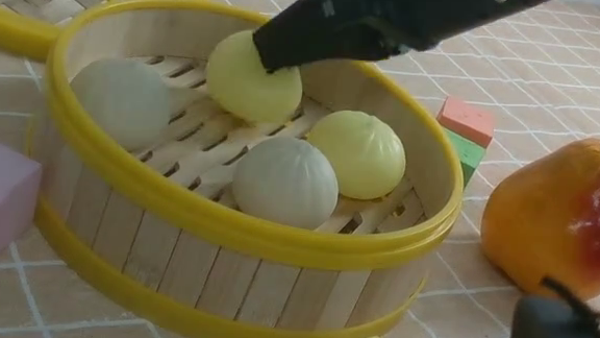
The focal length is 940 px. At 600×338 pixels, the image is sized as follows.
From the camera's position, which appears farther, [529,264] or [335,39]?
[529,264]

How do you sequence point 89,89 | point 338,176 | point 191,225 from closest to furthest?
point 191,225, point 89,89, point 338,176

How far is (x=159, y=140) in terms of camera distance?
19.26 inches

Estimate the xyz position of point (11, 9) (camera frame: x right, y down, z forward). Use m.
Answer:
(-0.181, -0.100, 0.579)

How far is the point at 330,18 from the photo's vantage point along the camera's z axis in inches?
18.40

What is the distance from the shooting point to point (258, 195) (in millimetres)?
447

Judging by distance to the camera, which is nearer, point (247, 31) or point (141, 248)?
point (141, 248)

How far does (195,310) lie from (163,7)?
209 mm

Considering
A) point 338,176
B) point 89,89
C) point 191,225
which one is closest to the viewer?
point 191,225

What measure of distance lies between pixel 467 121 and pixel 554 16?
50.1 cm

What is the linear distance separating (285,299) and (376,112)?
18.7 cm

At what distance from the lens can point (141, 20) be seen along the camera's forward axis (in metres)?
0.537

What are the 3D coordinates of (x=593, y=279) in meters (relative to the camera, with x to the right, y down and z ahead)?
(0.157, 0.059, 0.520)

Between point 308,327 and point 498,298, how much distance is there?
0.505ft

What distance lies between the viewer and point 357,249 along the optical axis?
409mm

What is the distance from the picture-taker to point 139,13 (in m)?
0.533

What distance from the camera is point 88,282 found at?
0.423 m

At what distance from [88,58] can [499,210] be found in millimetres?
245

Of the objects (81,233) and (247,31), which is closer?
(81,233)

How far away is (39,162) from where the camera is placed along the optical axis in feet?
1.433

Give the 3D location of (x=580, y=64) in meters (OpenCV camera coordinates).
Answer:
(0.280, -0.105, 0.955)

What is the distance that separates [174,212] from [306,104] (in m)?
0.204

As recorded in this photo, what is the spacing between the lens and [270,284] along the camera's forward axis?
0.404 metres
